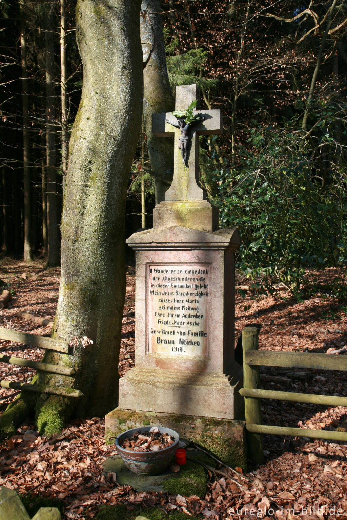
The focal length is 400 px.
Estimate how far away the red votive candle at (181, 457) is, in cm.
356.4
